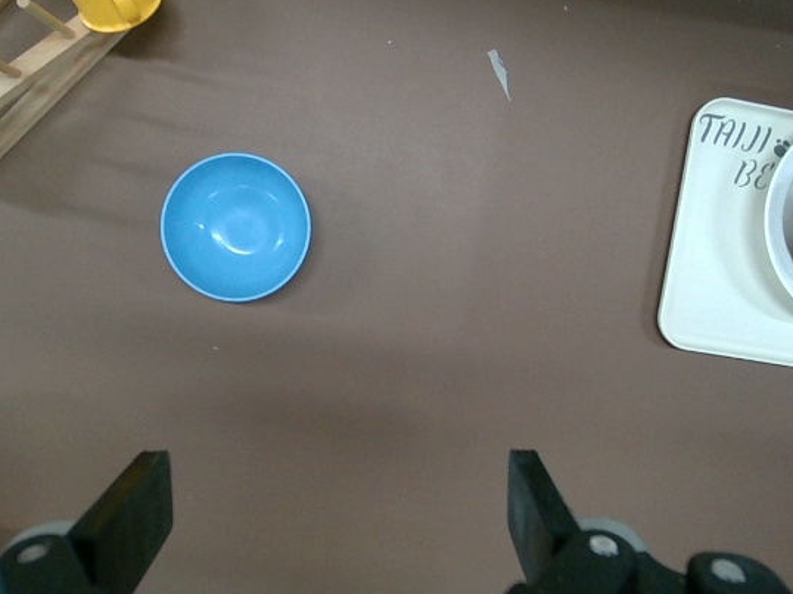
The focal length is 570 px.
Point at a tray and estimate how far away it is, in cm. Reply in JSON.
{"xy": [728, 307], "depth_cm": 59.4}
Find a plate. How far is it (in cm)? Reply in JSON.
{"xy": [236, 217], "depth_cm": 54.9}
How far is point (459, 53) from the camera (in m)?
0.572
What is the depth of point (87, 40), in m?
0.510
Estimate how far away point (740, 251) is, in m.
0.593
